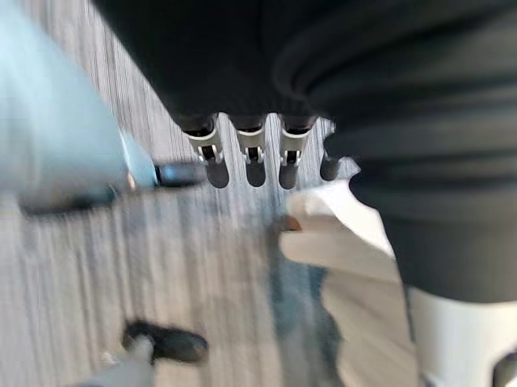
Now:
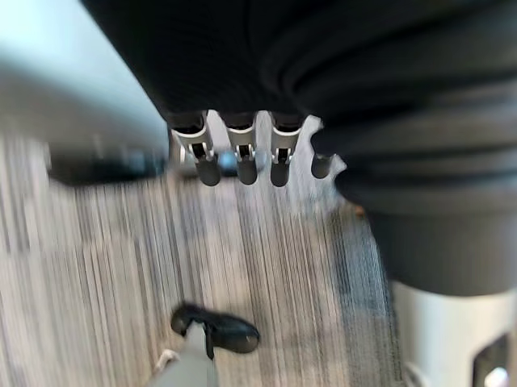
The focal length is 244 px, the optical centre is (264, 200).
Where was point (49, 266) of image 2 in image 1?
out of view
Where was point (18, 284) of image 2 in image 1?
out of view
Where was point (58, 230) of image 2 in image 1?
out of view
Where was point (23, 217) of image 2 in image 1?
out of view
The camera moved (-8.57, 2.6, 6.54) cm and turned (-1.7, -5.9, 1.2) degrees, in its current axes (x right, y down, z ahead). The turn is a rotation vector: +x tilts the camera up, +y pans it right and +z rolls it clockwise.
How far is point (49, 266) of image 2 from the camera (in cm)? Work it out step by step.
Same point in image 1: out of view, so can't triangulate
Depth by eye ≈ 61.9 cm
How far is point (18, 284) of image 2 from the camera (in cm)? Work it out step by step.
Same point in image 1: out of view, so can't triangulate
Depth by eye ≈ 62.3 cm
